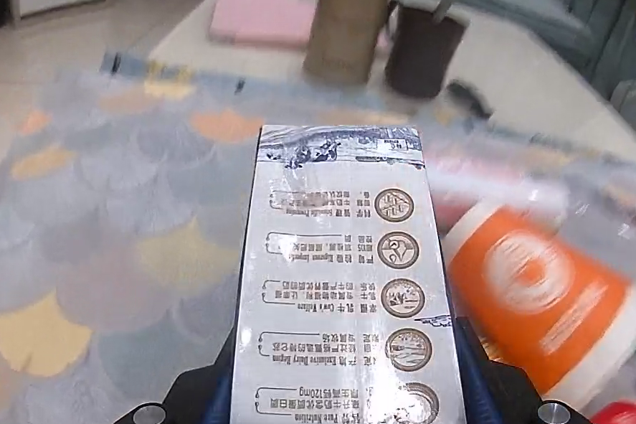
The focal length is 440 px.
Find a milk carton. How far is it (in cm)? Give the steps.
Position in the image: (344, 341)
Edge pixels: (231, 355), (455, 342)
Span in pixels = √((455 − 231)² + (355 − 342)²) = 224 px
True span ≈ 5.3 cm
Depth = focal length × true span / span in pixels = 440 × 5.3 / 224 = 10.4 cm
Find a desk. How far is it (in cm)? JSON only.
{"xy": [67, 290], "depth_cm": 19.5}
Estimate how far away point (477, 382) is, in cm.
9.2
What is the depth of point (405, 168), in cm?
13.6
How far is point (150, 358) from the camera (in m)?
0.184
